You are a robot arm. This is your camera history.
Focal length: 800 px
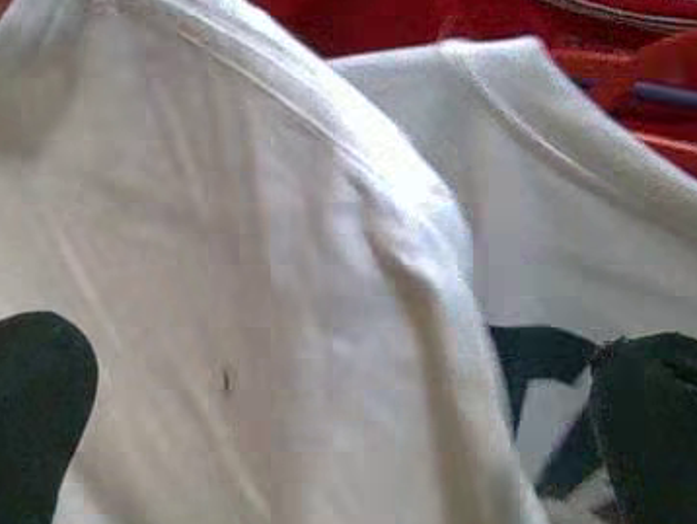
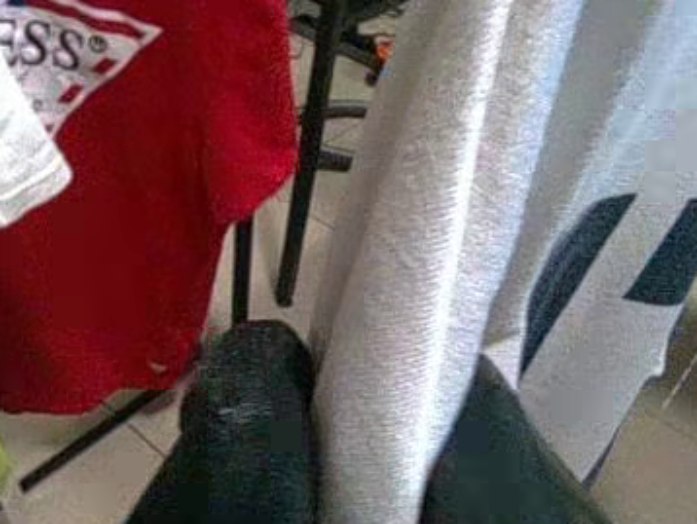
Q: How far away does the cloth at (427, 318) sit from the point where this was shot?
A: 2.6in.
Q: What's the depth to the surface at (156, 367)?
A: 33.6in.
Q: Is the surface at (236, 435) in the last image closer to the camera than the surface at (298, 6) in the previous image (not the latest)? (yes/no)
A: Yes.
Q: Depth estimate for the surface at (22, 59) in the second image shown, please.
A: 22.3in.
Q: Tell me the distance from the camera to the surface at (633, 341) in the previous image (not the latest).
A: 3.9in.
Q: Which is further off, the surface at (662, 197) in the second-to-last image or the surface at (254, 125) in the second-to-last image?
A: The surface at (662, 197) in the second-to-last image.
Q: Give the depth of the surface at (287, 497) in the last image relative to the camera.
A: 2.3in.
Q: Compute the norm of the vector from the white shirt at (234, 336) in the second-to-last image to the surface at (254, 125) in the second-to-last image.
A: 3.1in.
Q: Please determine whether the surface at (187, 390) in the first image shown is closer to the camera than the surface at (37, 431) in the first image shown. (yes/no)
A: No.
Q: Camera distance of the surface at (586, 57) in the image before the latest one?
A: 11.9in.
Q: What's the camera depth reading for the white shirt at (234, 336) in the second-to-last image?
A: 9.5in.
